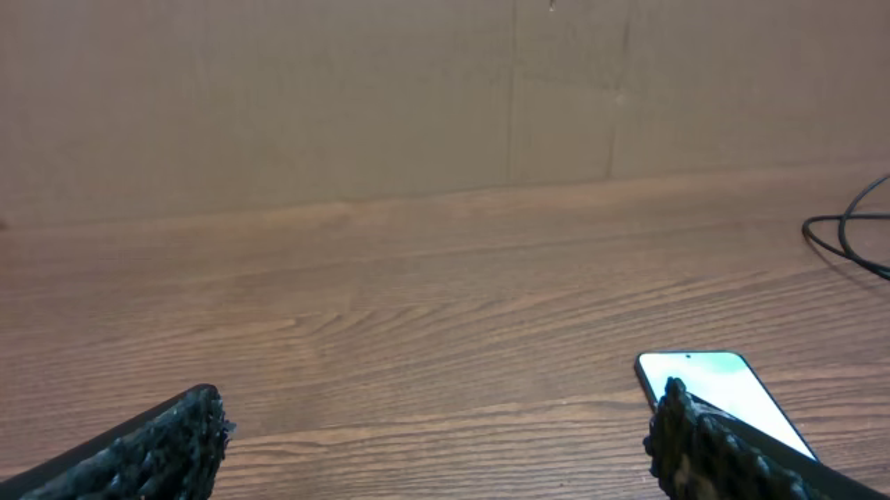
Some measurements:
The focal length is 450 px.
Give me the side offset to the phone at (x=718, y=377), measured from the fingertips. Report lengths in centimeters.
Answer: right by 18.6 centimeters
How far forward is the phone at (x=718, y=377), measured from the fingertips along where the gripper points (centimeters)?
Answer: roughly 16.7 centimeters
